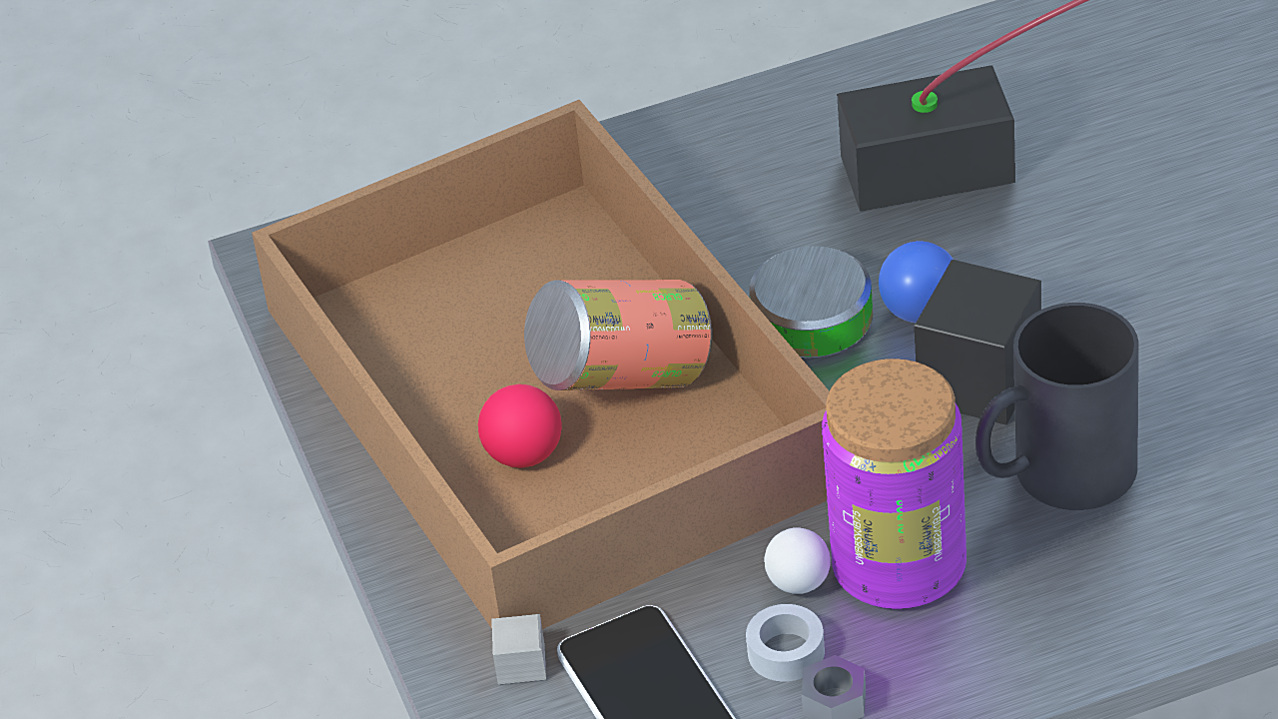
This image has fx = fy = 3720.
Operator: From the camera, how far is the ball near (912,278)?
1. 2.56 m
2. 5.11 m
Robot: 1.
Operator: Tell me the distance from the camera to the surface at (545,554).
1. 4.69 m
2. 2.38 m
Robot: 2.
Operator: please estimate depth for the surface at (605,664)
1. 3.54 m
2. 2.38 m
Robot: 2.
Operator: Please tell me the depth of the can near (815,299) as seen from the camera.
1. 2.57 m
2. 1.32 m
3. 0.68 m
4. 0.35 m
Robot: 1.
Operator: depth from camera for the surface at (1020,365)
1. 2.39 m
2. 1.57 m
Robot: 1.
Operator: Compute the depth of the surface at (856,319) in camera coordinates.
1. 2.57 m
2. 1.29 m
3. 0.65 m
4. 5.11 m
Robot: 1.
